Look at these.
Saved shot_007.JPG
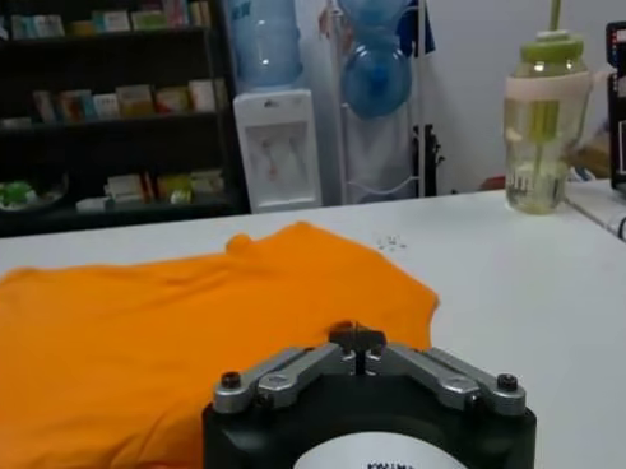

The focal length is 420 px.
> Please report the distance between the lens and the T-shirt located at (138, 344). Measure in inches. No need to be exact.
About 17 inches
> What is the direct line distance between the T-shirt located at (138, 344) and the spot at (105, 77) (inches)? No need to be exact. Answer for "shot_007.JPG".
About 73 inches
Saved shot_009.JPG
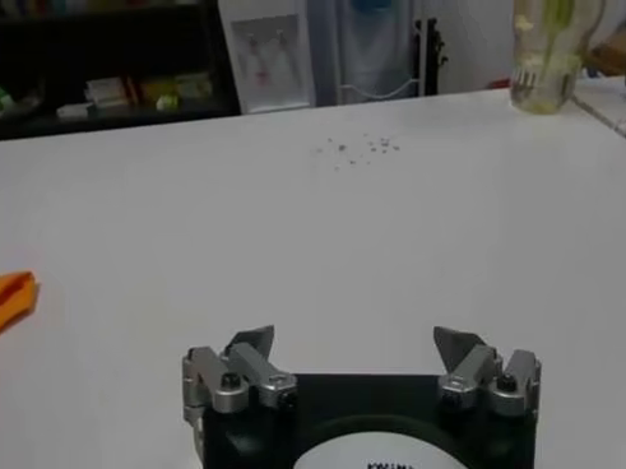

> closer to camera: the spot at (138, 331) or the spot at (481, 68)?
The spot at (138, 331)
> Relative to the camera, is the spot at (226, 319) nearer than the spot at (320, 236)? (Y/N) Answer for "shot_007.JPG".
Y
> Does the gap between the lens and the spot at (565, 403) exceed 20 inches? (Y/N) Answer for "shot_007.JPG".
N
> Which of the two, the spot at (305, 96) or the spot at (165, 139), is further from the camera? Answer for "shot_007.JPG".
The spot at (165, 139)
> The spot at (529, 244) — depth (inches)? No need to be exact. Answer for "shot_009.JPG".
About 14 inches
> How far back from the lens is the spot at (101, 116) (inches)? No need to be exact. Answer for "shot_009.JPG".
About 70 inches
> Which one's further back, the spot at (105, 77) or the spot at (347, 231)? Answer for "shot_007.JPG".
The spot at (105, 77)
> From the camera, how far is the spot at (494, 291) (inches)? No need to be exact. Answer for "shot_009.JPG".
About 12 inches
